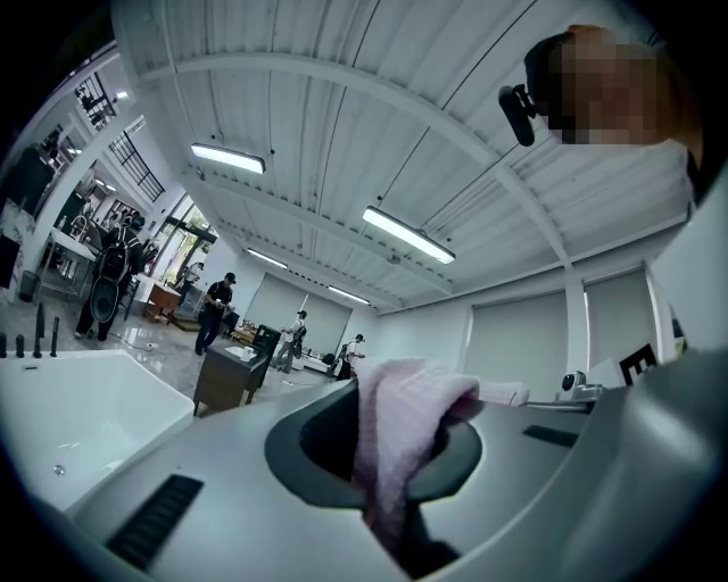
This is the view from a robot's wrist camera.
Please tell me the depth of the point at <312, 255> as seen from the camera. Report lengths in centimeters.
I'd say 384.0 cm.
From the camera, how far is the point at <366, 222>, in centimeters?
Looks like 233.1 cm.
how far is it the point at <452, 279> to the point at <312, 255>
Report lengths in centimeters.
Roughly 300.8 cm in a straight line.
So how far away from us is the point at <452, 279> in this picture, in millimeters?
The camera is 2873 mm from the point at <452, 279>.
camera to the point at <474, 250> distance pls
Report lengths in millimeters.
Estimated at 2070 mm.
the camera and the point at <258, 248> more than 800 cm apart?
No.
